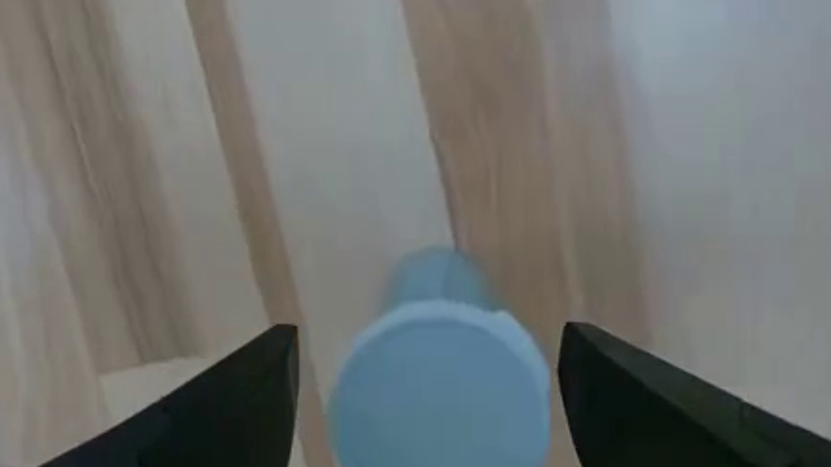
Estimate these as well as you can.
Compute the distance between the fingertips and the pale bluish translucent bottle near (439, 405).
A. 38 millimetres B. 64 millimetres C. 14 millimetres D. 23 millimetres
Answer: A
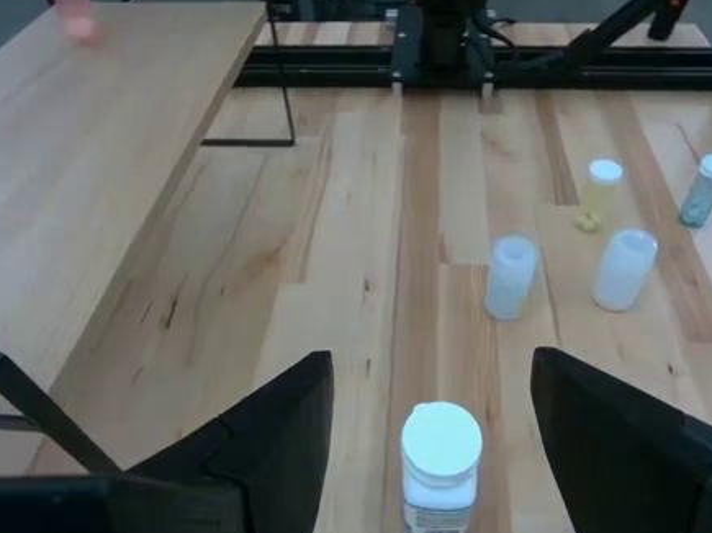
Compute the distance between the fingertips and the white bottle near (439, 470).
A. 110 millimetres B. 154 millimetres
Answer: B
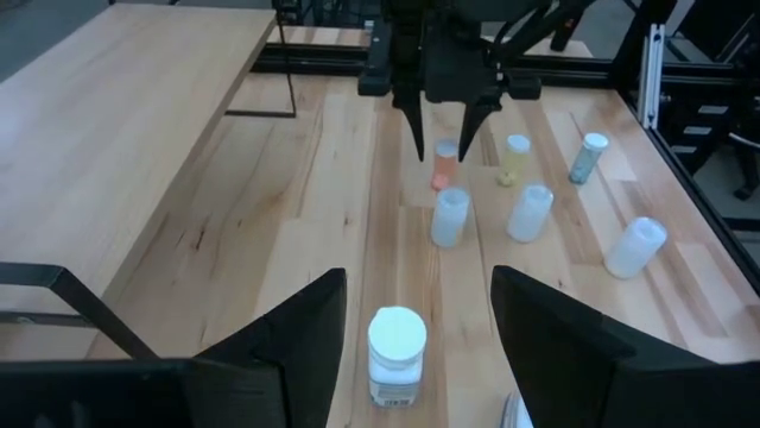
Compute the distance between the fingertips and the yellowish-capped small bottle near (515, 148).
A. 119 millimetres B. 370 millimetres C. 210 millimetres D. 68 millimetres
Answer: B
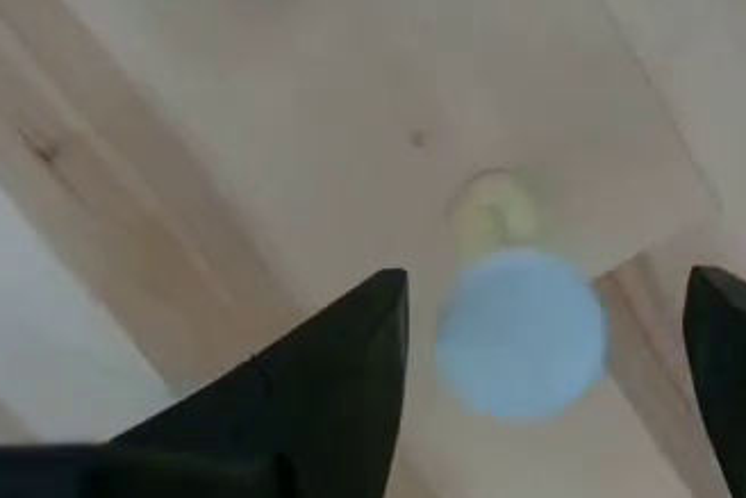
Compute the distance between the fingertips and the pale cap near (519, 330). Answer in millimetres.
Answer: 6 millimetres.
